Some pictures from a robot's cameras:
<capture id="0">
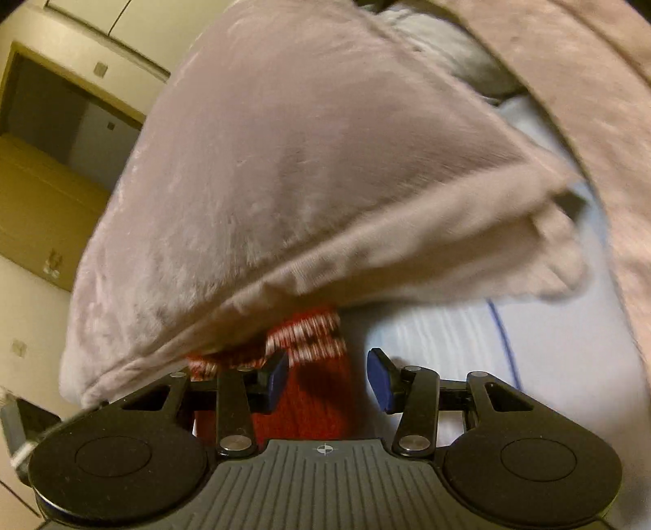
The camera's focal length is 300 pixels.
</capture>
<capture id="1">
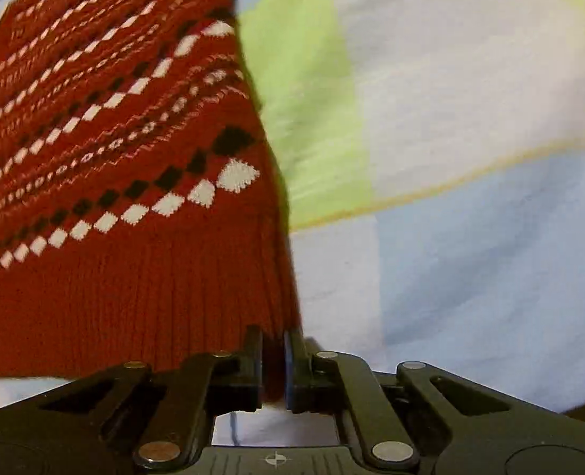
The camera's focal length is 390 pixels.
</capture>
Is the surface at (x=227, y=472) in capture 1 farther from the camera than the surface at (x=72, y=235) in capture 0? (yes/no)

No.

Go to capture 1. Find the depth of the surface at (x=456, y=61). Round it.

About 19 cm.

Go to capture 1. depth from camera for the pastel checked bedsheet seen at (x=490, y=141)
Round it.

About 17 cm.

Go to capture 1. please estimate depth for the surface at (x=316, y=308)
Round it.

About 18 cm.

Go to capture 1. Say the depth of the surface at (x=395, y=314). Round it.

About 17 cm.

